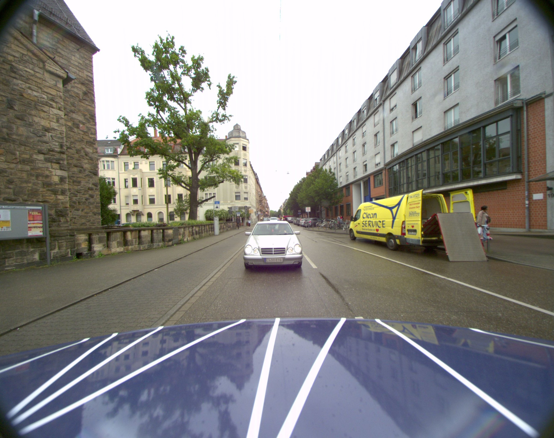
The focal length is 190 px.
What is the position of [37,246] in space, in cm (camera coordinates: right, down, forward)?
(-782, 82, 632)

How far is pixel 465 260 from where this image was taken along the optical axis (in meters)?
6.42

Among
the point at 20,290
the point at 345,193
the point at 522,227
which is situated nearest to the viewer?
the point at 20,290

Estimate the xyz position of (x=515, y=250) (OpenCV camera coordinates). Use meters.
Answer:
(9.22, 1.15, 7.56)

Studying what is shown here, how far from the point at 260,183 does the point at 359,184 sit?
1963 inches

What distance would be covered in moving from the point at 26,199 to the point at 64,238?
1532mm

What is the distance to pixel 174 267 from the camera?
6.91m

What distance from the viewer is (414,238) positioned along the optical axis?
727cm

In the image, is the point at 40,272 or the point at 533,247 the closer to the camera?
the point at 40,272

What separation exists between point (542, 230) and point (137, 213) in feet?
177

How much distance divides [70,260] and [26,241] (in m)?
1.32

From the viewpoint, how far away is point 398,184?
69.3 feet

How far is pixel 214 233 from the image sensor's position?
18491 mm

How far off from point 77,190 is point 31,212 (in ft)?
14.6

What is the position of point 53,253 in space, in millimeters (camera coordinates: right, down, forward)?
(-7672, 1107, 6645)

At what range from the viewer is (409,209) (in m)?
7.63

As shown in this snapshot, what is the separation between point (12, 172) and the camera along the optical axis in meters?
5.95

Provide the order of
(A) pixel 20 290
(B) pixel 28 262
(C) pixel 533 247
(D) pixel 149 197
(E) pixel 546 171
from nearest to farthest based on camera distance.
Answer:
(A) pixel 20 290
(B) pixel 28 262
(C) pixel 533 247
(E) pixel 546 171
(D) pixel 149 197

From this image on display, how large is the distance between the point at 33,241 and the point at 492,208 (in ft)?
74.3

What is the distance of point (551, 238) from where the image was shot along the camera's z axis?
861cm

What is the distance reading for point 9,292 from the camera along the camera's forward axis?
14.5 feet

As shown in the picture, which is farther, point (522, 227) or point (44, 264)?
point (522, 227)

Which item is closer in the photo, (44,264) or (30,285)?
(30,285)
